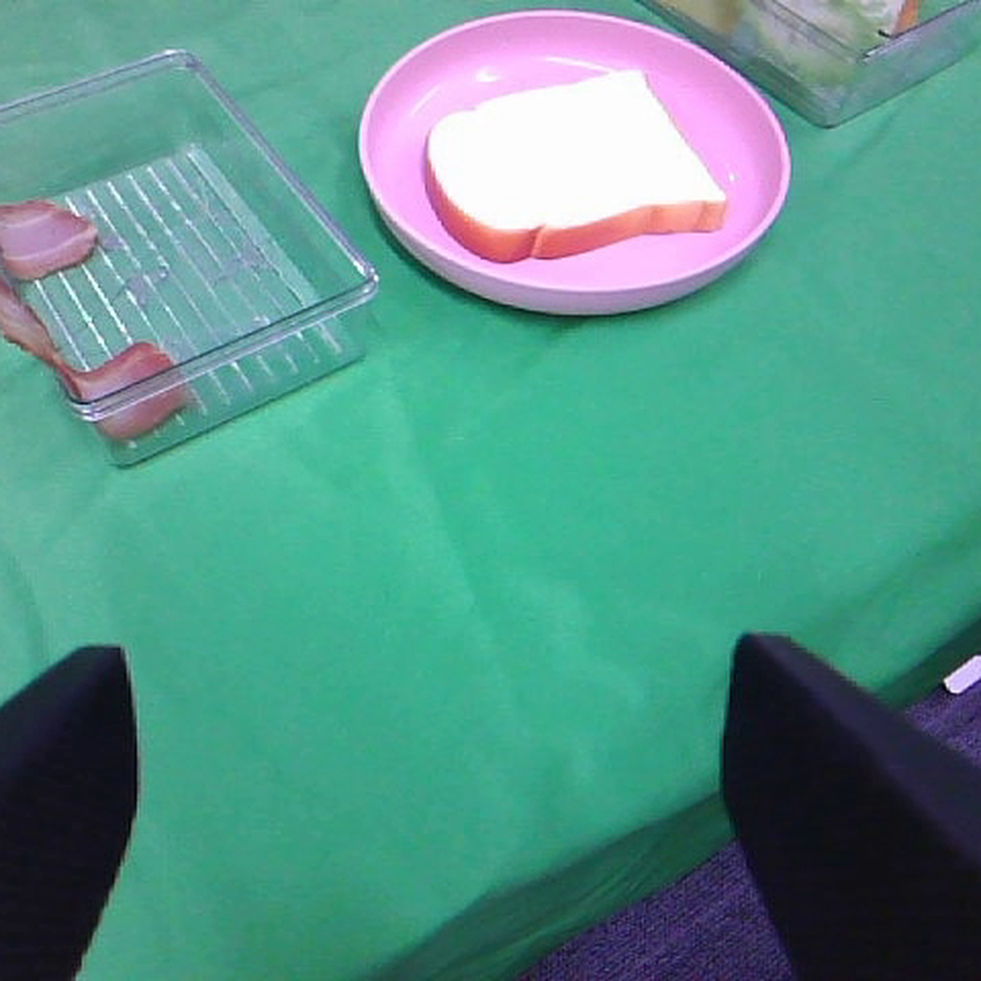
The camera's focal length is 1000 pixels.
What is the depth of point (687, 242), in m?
0.494
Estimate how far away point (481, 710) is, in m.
0.361
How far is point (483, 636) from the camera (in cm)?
37.6
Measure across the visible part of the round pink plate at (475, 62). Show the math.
True size ≈ 20.7 cm
Edges: (362, 162), (789, 162)
Size in pixels = 789 − 362 = 427 px
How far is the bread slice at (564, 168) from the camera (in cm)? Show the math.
True size ≈ 13.2 cm
Edges: (429, 192), (689, 146)
Size in pixels = √((689 − 429)² + (192 − 146)²) = 264 px
Distance from the camera = focal length × true size ÷ size in pixels = 1000 × 13.2 ÷ 264 = 50.0 cm
